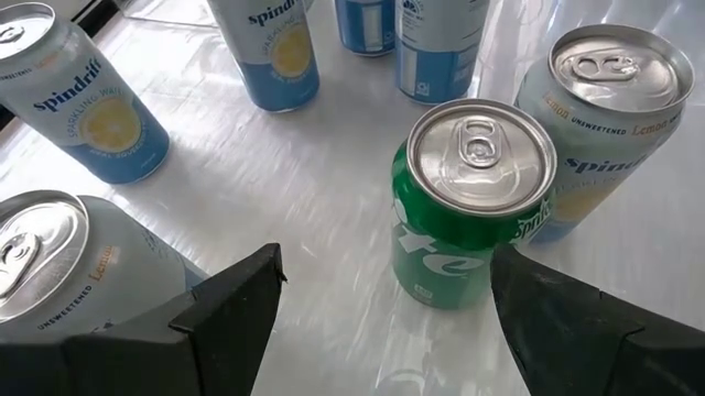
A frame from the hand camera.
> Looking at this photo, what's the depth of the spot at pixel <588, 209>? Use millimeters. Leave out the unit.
197
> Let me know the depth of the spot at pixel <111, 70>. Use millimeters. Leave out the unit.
245
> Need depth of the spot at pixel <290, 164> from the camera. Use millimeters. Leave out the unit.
298
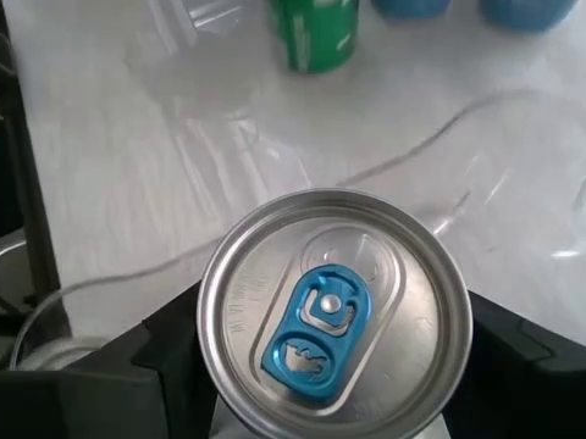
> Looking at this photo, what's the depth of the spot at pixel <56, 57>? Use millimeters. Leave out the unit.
343
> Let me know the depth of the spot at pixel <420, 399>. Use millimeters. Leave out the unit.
72
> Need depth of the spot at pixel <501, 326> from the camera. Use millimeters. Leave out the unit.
73
